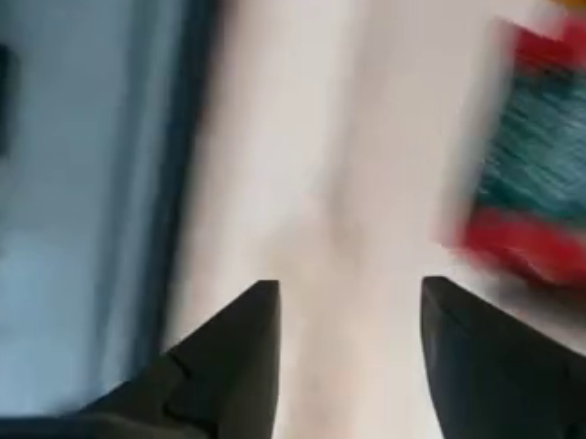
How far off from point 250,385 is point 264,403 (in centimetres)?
1.4

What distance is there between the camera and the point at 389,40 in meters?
0.256

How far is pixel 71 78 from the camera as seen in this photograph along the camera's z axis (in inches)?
85.30

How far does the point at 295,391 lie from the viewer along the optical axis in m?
0.289

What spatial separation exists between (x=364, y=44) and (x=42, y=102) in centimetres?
231.5

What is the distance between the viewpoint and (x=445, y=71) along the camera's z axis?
0.779 ft

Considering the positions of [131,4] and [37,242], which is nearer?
[131,4]

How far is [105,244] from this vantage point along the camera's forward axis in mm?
1993

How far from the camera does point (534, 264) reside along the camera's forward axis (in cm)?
15.5

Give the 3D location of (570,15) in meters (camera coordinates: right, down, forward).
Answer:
(0.070, -0.052, 0.146)

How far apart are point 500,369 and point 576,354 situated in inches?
0.40

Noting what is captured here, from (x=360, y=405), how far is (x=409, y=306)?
53 mm

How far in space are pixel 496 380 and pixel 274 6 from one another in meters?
0.268

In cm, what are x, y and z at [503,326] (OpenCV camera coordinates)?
(3.0, 1.5, 8.3)

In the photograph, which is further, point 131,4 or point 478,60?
point 131,4

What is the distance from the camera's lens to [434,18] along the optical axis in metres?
0.241

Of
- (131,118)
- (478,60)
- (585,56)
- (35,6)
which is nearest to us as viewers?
(585,56)

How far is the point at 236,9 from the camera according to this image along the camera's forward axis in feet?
1.062

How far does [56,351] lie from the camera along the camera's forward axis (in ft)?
7.278

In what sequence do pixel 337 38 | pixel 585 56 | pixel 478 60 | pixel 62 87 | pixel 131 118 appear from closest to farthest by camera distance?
1. pixel 585 56
2. pixel 478 60
3. pixel 337 38
4. pixel 131 118
5. pixel 62 87

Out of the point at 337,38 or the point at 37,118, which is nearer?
the point at 337,38

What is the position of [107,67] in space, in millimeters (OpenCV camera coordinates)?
(-631, -518, 1992)
